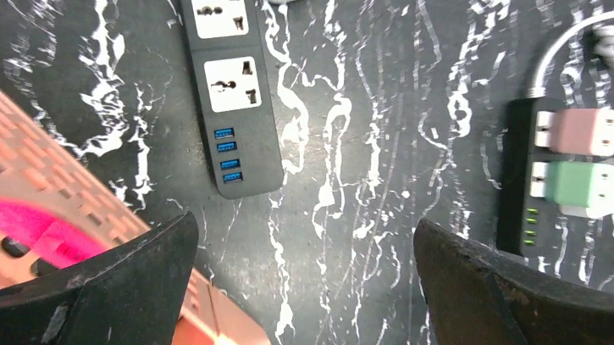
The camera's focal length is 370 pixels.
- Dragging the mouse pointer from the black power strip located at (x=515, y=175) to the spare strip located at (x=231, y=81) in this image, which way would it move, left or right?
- Left
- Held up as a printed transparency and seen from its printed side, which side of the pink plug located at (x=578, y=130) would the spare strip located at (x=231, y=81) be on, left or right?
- Left
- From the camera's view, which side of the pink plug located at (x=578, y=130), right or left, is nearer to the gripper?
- Left
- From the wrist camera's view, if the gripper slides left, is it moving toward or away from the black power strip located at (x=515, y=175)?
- Away from
